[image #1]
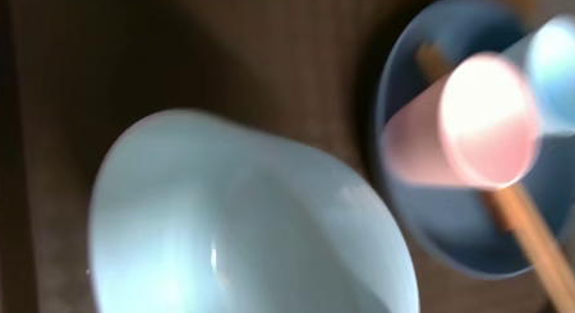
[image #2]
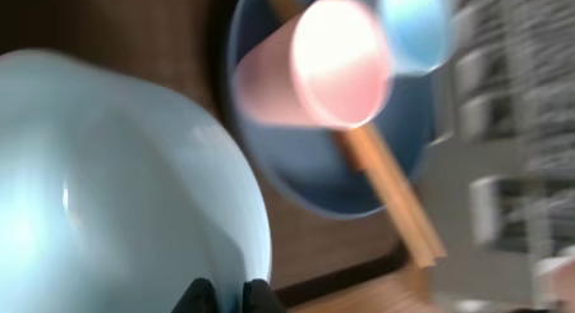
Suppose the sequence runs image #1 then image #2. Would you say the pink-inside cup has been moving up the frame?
yes

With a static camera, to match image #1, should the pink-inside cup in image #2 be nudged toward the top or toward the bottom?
toward the bottom

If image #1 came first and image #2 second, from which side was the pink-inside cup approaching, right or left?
right

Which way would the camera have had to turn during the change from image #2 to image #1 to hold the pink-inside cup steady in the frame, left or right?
right

